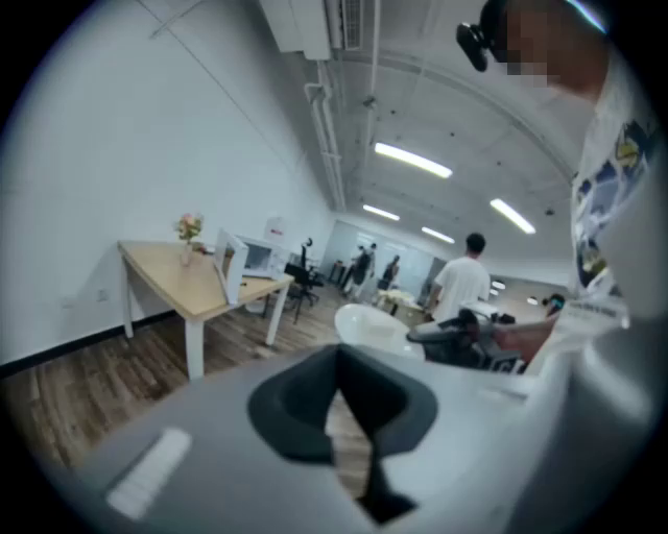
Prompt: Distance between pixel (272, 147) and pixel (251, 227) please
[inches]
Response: 44.8 inches

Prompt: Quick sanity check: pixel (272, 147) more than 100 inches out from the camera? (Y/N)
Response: N

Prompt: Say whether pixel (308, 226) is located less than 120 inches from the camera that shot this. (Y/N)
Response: N

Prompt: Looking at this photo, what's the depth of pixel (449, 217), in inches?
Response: 168.7 inches

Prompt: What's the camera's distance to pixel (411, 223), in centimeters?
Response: 532.5 centimeters

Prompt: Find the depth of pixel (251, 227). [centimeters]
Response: 195.8 centimeters

